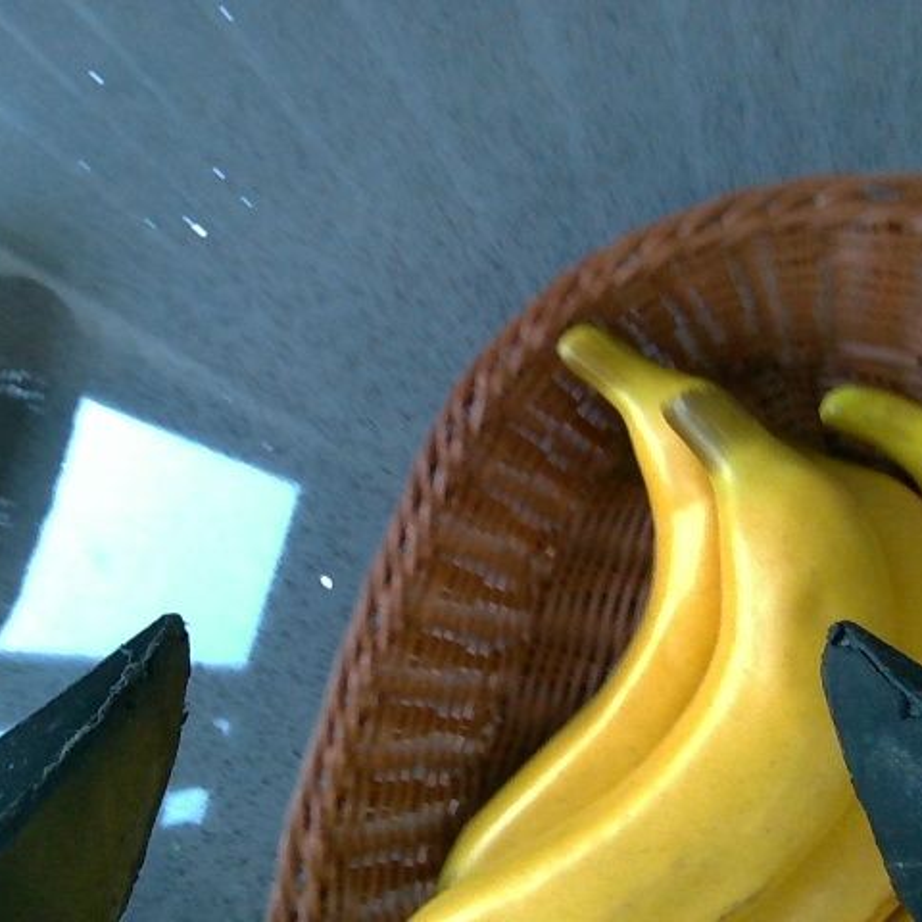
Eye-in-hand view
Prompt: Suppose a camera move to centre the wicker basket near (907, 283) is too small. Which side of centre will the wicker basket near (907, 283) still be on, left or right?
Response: Right

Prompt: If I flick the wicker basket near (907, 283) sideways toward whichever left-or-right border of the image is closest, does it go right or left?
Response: Right

